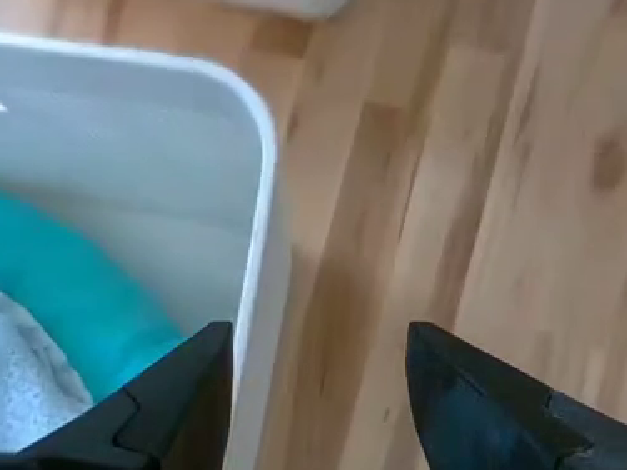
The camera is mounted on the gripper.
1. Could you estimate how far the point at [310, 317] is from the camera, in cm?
33.8 cm or so.
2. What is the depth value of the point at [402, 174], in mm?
345 mm from the camera.
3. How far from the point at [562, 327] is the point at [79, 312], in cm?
Somewhere around 27.1 cm.
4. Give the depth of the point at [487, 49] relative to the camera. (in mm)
Roughly 351 mm from the viewpoint.
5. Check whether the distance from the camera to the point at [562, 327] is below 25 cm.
Nope.
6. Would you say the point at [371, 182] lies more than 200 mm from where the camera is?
Yep.
